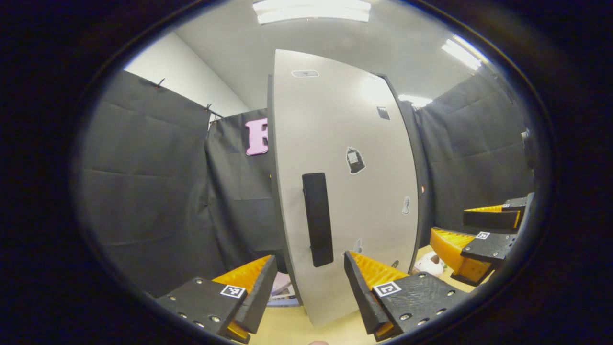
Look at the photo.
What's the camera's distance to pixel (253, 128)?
Approximately 1.18 m
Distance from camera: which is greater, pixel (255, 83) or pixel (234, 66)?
Pixel (255, 83)
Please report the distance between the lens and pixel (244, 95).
Approximately 2.34 m
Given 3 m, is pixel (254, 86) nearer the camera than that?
Yes
